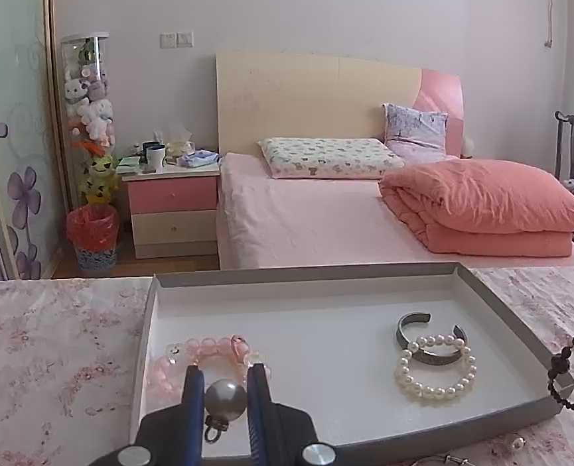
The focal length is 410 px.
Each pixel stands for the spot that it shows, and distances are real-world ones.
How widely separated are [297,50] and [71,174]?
1.431 metres

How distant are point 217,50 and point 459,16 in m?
1.525

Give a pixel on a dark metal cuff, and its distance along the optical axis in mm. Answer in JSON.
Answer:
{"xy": [416, 324], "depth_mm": 365}

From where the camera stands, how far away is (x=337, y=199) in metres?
1.610

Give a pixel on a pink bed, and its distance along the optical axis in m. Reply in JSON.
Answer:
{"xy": [359, 218], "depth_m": 1.456}

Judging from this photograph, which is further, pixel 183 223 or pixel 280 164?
pixel 183 223

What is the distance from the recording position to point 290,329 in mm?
348

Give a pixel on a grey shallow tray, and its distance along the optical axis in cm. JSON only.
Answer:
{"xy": [486, 423], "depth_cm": 22.3}

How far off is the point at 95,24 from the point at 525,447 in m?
2.320

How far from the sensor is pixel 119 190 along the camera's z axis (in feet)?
6.432

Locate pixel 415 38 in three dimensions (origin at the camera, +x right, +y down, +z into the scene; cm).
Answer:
(79.9, -117.0, 216.5)

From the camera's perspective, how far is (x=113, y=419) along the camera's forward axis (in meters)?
0.237

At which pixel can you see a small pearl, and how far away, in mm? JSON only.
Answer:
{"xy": [517, 443], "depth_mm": 229}

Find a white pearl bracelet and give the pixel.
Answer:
(436, 374)

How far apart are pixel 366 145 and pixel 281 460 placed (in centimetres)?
210.1

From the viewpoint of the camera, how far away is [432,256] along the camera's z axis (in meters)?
1.223

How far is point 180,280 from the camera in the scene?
0.365 meters

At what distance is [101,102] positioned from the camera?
5.901 feet

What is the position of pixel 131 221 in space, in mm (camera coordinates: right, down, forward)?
(-799, -73, 2010)

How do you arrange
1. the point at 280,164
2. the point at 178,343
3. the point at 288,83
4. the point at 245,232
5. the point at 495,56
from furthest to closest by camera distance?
the point at 495,56
the point at 288,83
the point at 280,164
the point at 245,232
the point at 178,343

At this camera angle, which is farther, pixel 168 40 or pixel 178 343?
pixel 168 40

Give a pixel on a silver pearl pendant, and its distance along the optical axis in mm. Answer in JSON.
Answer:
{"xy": [225, 400], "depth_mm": 113}

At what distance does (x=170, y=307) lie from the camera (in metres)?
0.359
